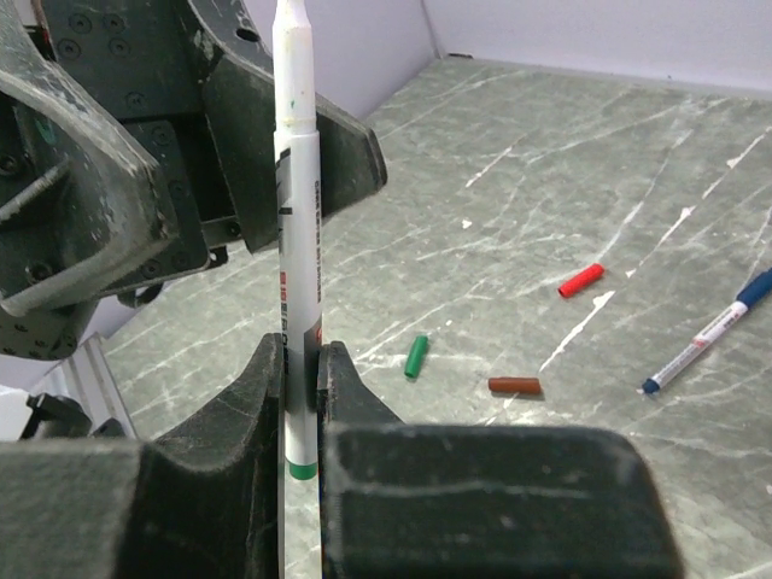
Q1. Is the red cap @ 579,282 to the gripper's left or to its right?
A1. right

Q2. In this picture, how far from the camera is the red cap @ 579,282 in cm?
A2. 46.9

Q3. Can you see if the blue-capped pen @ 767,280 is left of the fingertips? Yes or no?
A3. no

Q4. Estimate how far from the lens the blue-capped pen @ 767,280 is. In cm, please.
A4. 39.4

